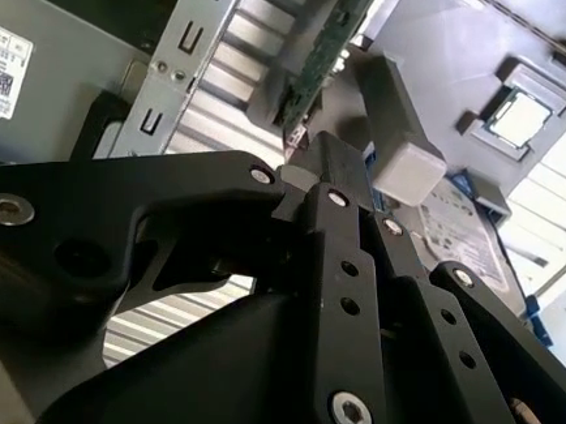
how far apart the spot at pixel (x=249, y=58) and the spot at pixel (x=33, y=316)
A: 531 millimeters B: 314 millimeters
B
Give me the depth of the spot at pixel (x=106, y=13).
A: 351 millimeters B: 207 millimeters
B
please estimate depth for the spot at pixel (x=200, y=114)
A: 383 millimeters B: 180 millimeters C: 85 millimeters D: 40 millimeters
A
